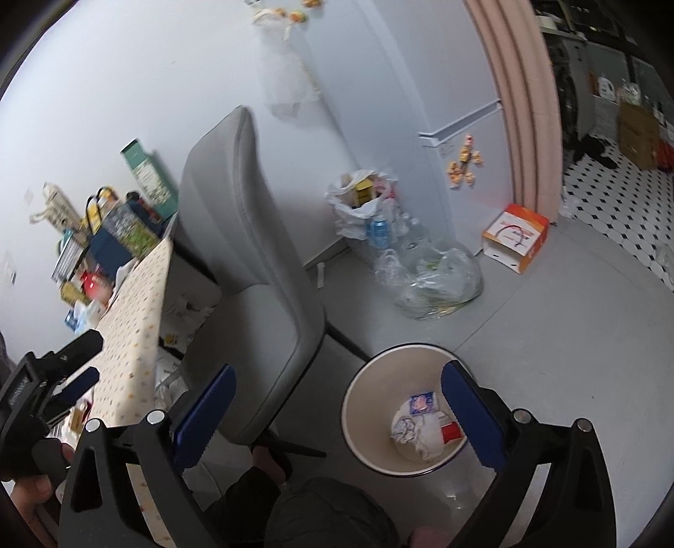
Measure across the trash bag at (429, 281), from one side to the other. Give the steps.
Physical span ~ 27.4 cm
Edge pixels: (422, 243), (437, 317)
Span in pixels = sqrt((437 - 422)**2 + (317 - 243)**2) = 76 px
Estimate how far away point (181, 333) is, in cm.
115.2
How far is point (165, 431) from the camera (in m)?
0.059
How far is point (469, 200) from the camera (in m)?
0.784
